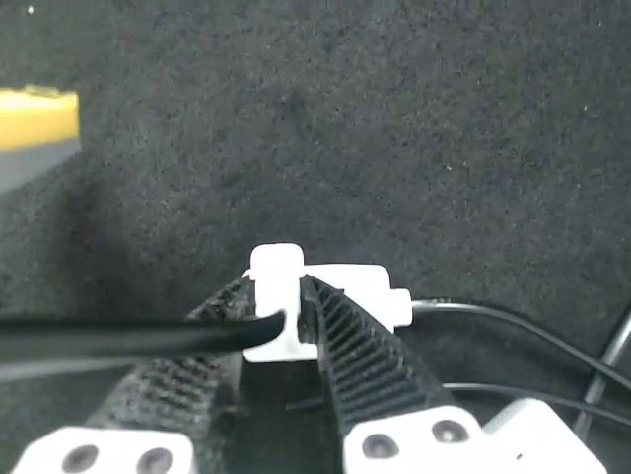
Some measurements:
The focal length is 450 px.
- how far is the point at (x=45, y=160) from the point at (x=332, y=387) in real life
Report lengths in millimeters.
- Around 79 millimeters.
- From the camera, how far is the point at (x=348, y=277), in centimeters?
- 14.9 centimeters.
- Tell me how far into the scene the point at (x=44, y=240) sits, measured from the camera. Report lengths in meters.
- I'd estimate 0.165 meters.
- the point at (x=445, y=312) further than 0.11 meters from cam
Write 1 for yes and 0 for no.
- 1
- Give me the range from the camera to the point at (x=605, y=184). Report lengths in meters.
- Approximately 0.169 meters.
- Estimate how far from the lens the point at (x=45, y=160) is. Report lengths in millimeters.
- 99 millimeters.
